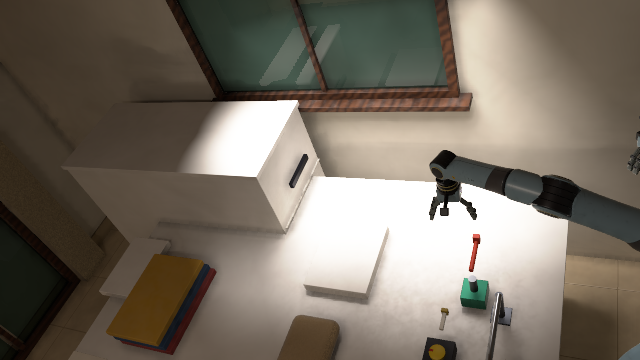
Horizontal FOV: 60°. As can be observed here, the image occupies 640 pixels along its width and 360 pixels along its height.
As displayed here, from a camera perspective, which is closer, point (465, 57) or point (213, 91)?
point (465, 57)

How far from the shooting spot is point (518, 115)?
235.4 centimetres

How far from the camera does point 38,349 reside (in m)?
3.529

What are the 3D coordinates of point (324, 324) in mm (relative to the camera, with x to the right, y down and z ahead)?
(17, 552, 2101)

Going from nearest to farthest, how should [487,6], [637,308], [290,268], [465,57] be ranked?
[487,6]
[465,57]
[290,268]
[637,308]

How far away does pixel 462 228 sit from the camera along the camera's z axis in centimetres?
231.4

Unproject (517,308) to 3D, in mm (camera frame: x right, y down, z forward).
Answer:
(718, 467, 1997)

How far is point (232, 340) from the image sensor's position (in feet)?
7.400

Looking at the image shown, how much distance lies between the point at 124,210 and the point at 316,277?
1248 mm

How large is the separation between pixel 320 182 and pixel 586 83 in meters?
1.269

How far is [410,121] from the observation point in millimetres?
2585

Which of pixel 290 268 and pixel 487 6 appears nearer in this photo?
pixel 487 6

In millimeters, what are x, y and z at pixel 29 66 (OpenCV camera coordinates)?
(-1727, -675, 3267)

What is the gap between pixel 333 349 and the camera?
207.0 cm

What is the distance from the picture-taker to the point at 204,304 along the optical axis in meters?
2.430

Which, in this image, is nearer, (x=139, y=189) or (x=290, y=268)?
(x=290, y=268)

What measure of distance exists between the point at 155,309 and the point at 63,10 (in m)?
1.609

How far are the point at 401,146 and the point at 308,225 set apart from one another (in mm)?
614

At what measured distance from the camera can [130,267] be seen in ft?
8.785

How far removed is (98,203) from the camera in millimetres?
2992

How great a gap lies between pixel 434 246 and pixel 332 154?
34.51 inches

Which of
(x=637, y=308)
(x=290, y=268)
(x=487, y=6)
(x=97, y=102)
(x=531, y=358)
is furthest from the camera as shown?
(x=97, y=102)

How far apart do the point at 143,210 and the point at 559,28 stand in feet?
6.964
